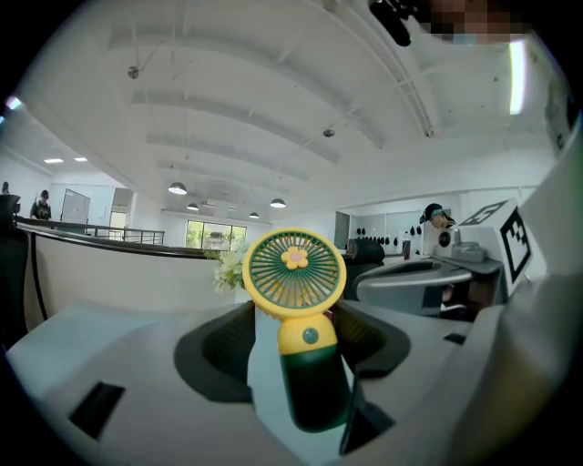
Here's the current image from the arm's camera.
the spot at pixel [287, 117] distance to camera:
2.431 meters
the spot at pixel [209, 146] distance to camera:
3.101 meters
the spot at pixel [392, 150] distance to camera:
2.513 meters
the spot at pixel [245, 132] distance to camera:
2.777 meters
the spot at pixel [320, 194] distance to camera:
4.432 meters
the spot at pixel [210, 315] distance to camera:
0.075 meters
